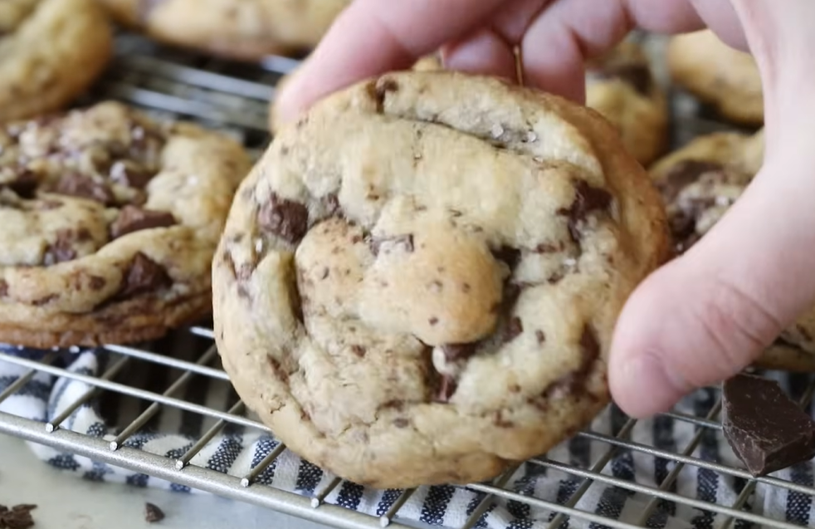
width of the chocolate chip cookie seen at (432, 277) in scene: 3 inches.
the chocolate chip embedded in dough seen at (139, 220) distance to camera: 16 inches.
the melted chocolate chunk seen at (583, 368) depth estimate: 12 inches.
